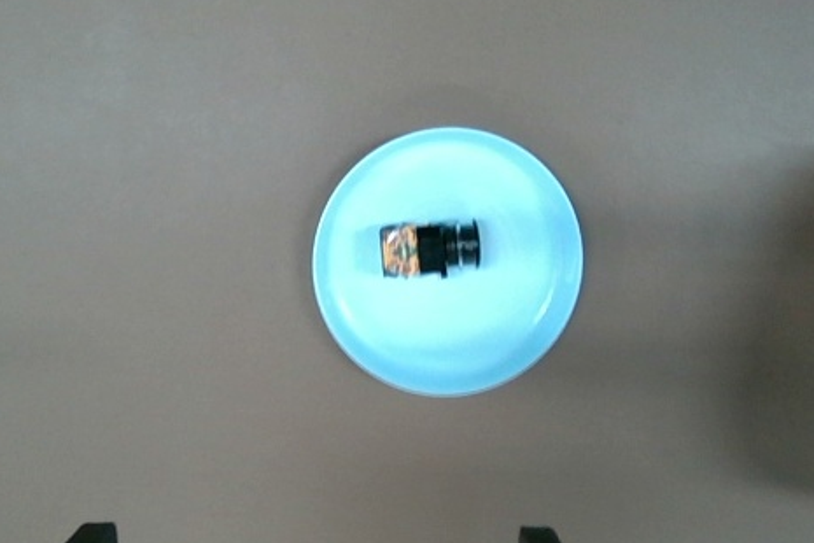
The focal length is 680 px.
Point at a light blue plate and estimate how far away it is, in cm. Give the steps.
Location: (431, 335)
Edge pixels: (314, 261), (582, 261)
Apparent size = 582 - 314 = 268 px
True size ~ 18.5 cm
Distance = focal length * true size / apparent size = 680 * 18.5 / 268 = 46.9 cm
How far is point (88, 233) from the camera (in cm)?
48.9
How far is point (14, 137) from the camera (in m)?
0.48
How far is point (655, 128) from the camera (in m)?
0.47
